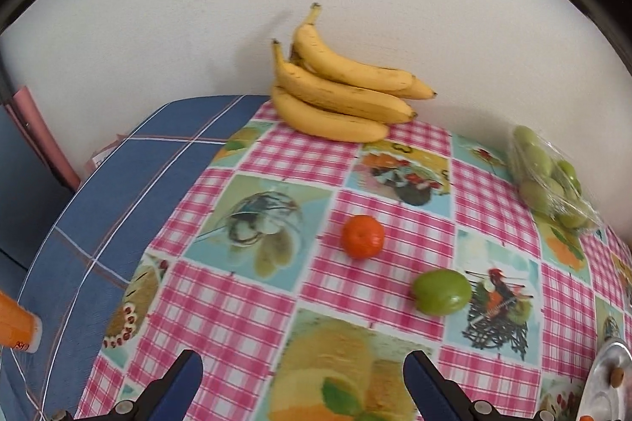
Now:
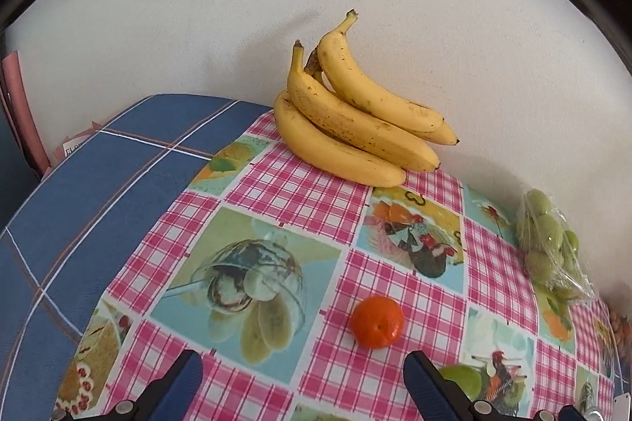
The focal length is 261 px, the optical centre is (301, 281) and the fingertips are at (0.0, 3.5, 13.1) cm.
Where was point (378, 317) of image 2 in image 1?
[357, 227]
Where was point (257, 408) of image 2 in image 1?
[266, 313]
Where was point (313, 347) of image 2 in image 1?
[311, 263]
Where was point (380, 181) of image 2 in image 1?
[366, 136]
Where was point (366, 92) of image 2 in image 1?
[339, 67]
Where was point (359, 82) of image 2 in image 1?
[331, 60]
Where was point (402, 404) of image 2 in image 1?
[395, 309]
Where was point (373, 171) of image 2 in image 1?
[358, 129]
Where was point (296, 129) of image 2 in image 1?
[290, 107]
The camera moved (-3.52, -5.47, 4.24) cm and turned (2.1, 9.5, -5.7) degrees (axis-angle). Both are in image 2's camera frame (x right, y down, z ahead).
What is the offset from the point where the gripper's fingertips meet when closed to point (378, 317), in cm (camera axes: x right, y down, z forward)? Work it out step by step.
Same point in image 1: (357, 227)
Lens distortion: small
With the camera's turn undone = (357, 227) rotated by (-2.1, -9.5, 5.7) degrees = (317, 242)
Disparity in y = 242 − 317 = -75 px
Pixels from centre = 242 − 281 = -39 px
Depth = (focal length × move down − pixels from centre × move ahead) / disparity = (261 × (-5.47) − (-39) × 4.24) / (-75) = (-1427.67 − (-165.36)) / (-75) = -1262.31 / (-75) = 16.8 cm
Right of the camera ≈ 5.1 cm
Down from the camera ≈ 2.4 cm
Offset = (right, down, depth) − fingertips = (5.1, 2.4, 16.8) − (0.0, 3.5, 13.1) = (5.1, -1.1, 3.7) cm
Between the fingers? no
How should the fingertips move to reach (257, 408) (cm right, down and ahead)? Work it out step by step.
Same point in image 1: (266, 313)
Lens distortion: too large to triangulate
Depth ≈ 15.5 cm
Right of the camera ≈ -2.9 cm
Down from the camera ≈ 8.3 cm
Offset = (right, down, depth) − fingertips = (-2.9, 8.3, 15.5) − (0.0, 3.5, 13.1) = (-2.9, 4.8, 2.4) cm
Between the fingers? no
